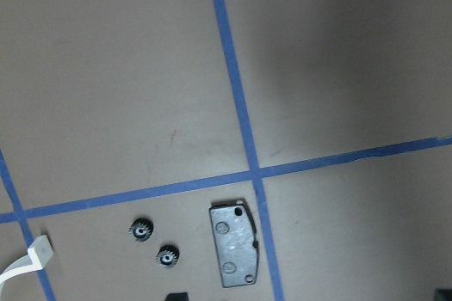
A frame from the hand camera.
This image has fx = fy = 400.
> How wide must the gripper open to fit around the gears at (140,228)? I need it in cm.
2.2
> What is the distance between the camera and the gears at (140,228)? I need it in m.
0.398
